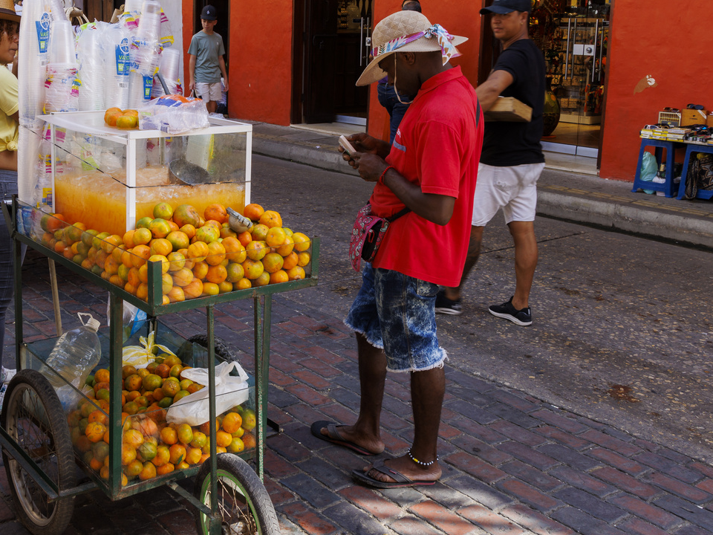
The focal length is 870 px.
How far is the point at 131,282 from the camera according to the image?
8.82 feet

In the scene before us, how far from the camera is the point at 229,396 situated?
120 inches

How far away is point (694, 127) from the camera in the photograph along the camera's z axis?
9.07 meters

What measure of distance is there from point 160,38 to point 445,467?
84.9 inches

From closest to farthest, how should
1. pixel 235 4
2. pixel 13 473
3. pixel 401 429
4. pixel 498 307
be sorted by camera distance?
pixel 13 473
pixel 401 429
pixel 498 307
pixel 235 4

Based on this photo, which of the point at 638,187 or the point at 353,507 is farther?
the point at 638,187

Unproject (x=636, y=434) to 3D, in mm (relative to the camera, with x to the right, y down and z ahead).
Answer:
(1312, 780, 4228)

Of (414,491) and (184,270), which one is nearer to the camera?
(184,270)

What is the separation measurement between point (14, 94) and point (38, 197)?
0.70 meters

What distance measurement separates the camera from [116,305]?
8.89ft

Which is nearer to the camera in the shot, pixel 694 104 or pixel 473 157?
pixel 473 157

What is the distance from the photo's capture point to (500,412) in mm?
4373

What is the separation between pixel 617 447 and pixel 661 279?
3095 millimetres

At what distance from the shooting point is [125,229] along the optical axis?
2.86 metres

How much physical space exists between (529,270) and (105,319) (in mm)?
2689

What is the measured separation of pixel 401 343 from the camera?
3.48 metres

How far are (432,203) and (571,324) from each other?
9.28 feet

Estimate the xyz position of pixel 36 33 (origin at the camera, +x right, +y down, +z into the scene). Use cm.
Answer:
(-120, -88, 320)

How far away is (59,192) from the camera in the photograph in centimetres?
323

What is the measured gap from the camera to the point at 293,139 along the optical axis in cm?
1279

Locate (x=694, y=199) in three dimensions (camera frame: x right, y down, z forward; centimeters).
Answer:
(340, -69, 904)

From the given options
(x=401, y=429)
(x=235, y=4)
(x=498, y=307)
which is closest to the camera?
(x=401, y=429)

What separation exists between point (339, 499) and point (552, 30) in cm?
956
